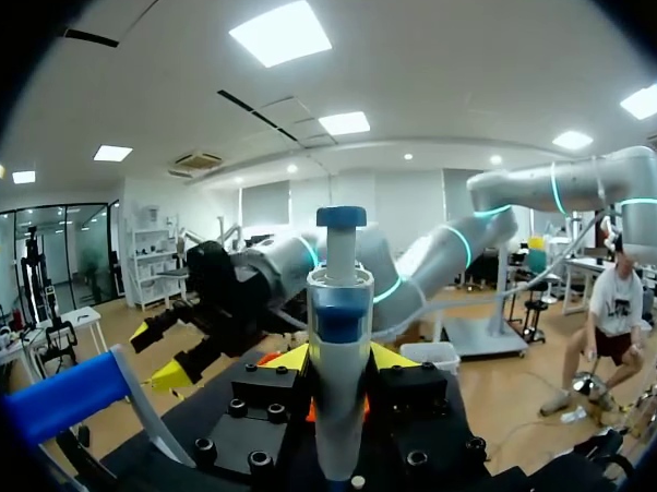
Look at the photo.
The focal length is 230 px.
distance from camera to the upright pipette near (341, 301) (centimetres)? About 8 centimetres.
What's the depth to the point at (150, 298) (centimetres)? About 335 centimetres.
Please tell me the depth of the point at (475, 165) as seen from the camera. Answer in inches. About 160 inches.
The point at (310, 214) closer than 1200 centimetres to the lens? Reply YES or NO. YES.
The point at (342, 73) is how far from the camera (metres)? About 1.72 metres.
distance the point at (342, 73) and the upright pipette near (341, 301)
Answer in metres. About 2.31 metres.
